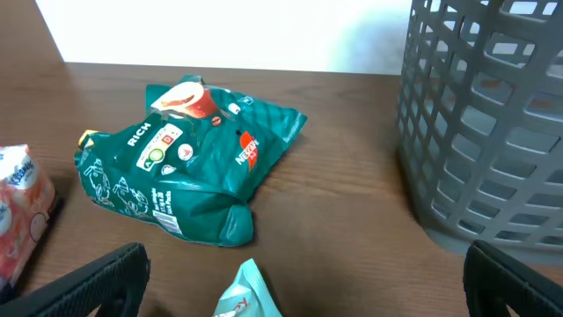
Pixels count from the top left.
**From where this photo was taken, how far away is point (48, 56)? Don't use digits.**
sixty-two centimetres

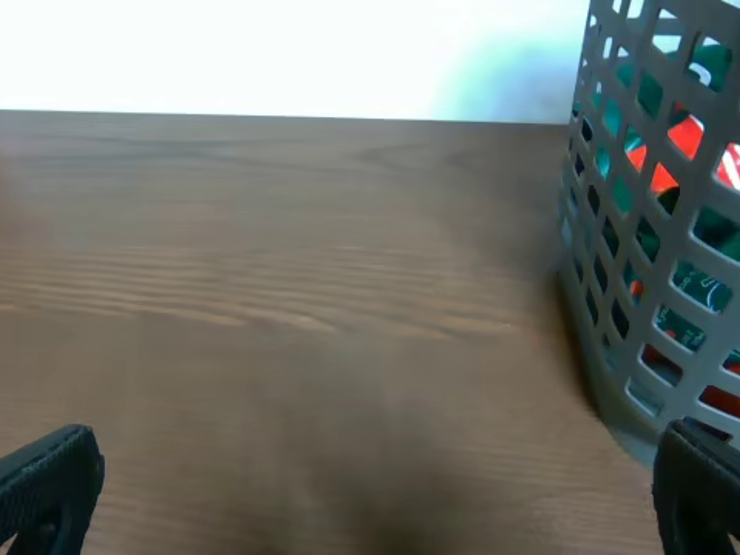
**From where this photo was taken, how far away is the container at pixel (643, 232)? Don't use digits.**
twenty-two centimetres

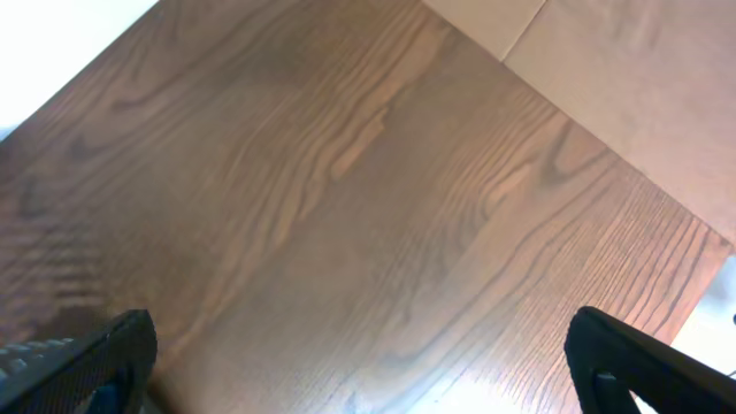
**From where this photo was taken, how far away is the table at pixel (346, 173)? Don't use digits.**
forty-eight centimetres

